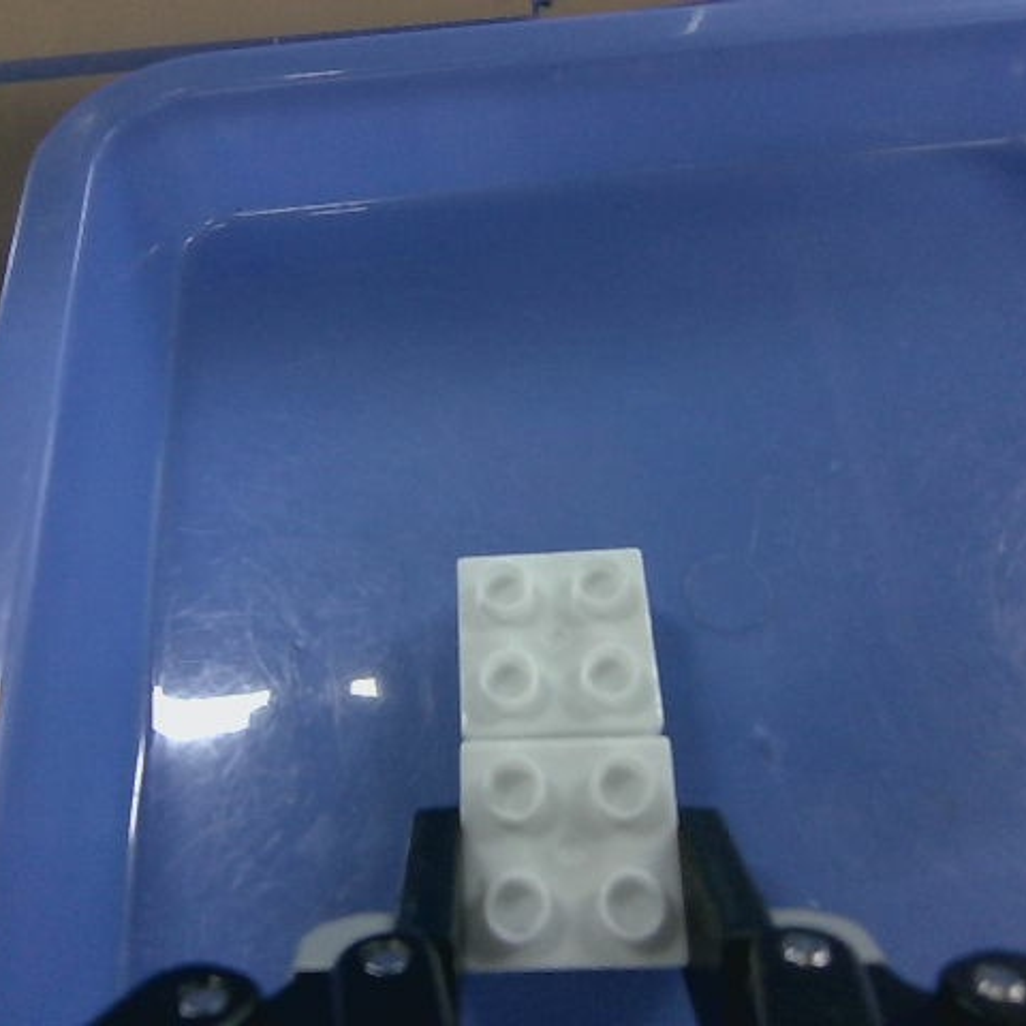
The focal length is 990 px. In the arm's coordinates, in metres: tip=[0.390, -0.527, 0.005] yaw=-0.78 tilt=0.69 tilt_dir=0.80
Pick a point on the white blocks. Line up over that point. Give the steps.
White blocks: at (558, 751)
Where the gripper would land: (566, 870)
Offset right in the image ≈ -0.001 m
Offset up in the image ≈ 0.013 m
Image right, in the arm's axes = (cos(yaw), sin(yaw)) = (cos(-0.78), sin(-0.78)) = (0.711, -0.703)
Image up, in the arm's axes = (-sin(yaw), cos(yaw)) = (0.703, 0.711)
Move = offset right · image right + offset up · image up = -0.001 · (0.711, -0.703) + 0.013 · (0.703, 0.711) = (0.008, 0.010) m
Target = tip + move = (0.390, -0.527) + (0.008, 0.010) = (0.398, -0.517) m
Length of the move = √(0.008² + 0.010²) = 0.013 m
Lined up already (within 0.02 m)? 0.013 < 0.02, so yes
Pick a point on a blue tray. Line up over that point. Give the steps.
Blue tray: at (63, 535)
Where the gripper would land: (566, 870)
Offset right in the image ≈ -0.087 m
Offset up in the image ≈ 0.055 m
Image right, in the arm's axes = (cos(yaw), sin(yaw)) = (cos(-0.78), sin(-0.78)) = (0.711, -0.703)
Image up, in the arm's axes = (-sin(yaw), cos(yaw)) = (0.703, 0.711)
Move = offset right · image right + offset up · image up = -0.087 · (0.711, -0.703) + 0.055 · (0.703, 0.711) = (-0.023, 0.100) m
Target = tip + move = (0.390, -0.527) + (-0.023, 0.100) = (0.367, -0.427) m
Length of the move = √((-0.023)² + 0.100²) = 0.103 m
Lined up already (within 0.02 m)? 0.103 ≥ 0.02, so no
